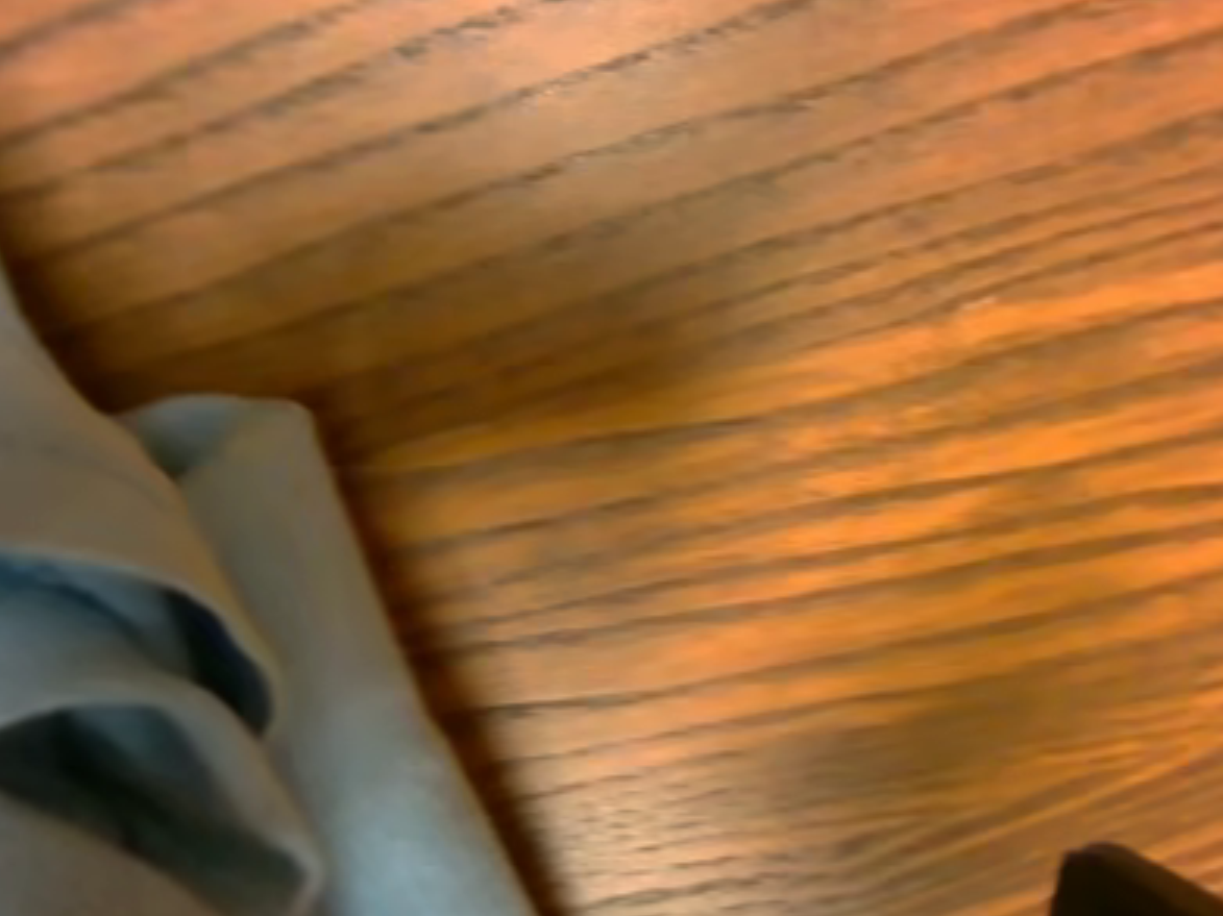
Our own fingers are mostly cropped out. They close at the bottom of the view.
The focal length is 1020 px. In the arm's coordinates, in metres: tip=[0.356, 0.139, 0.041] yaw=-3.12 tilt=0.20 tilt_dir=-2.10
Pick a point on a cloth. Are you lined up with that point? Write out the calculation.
Cloth: pixel (20, 764)
Going straight down, the gripper lands at: (544, 689)
Gap right in the picture ≈ -0.064 m
Gap up in the picture ≈ -0.001 m
Picture right, in the arm's axes = (cos(yaw), sin(yaw)) = (cos(-3.12), sin(-3.12)) = (-1.000, -0.022)
Picture up, in the arm's axes = (-sin(yaw), cos(yaw)) = (0.022, -1.000)
Move = gap right × picture right + gap up × picture up = -0.064 × (-1.000, -0.022) + (-0.001) × (0.022, -1.000) = (0.064, 0.002) m
New position = tip + move = (0.356, 0.139) + (0.064, 0.002) = (0.420, 0.141) m
Distance to move = √(0.064² + 0.002²) = 0.064 m
Lined up (within 0.02 m)? 0.064 ≥ 0.02, so no
